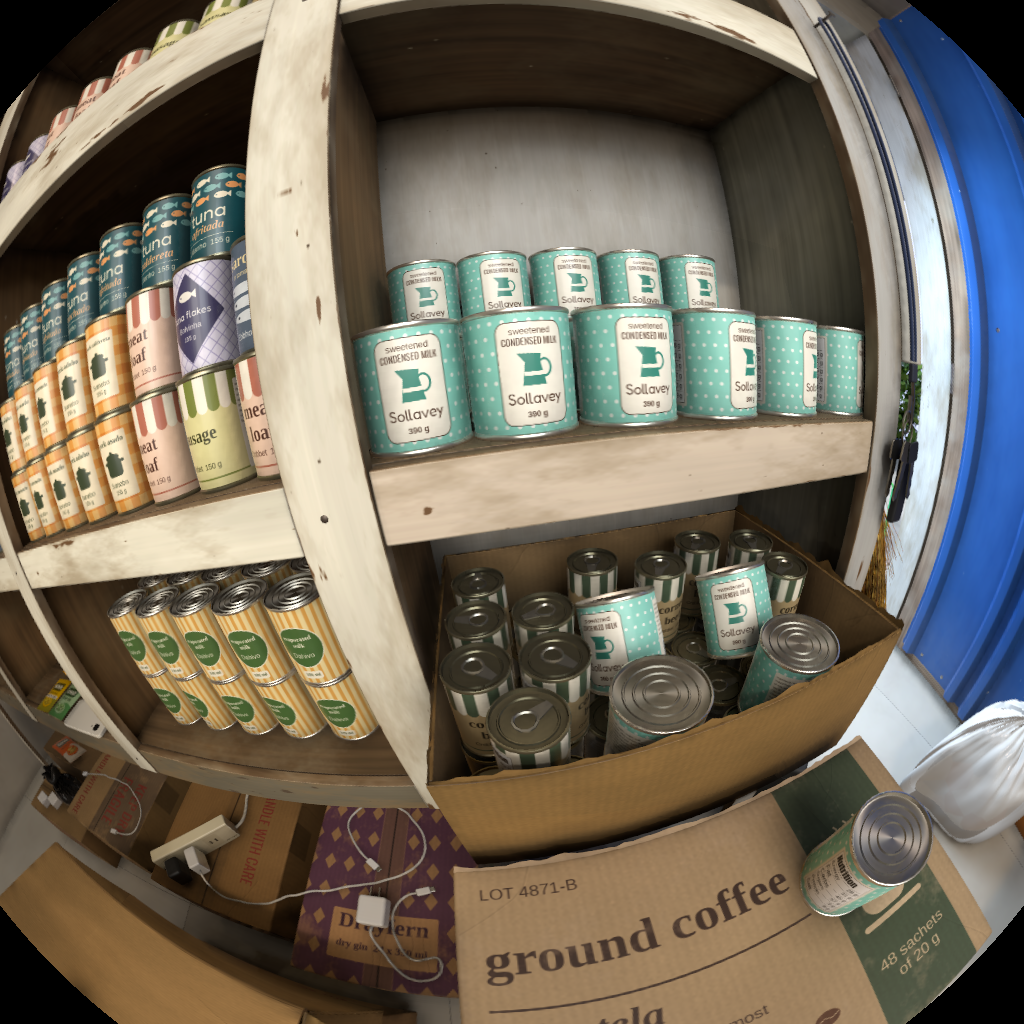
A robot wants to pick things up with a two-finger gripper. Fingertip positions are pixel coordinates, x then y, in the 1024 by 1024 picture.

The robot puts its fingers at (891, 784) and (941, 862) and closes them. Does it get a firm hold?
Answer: No

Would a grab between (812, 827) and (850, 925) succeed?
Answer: No

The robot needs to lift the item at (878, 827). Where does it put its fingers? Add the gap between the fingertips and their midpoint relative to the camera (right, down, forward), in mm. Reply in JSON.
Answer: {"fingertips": [[845, 810], [892, 900]], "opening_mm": 90, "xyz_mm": [243, 233, 103]}

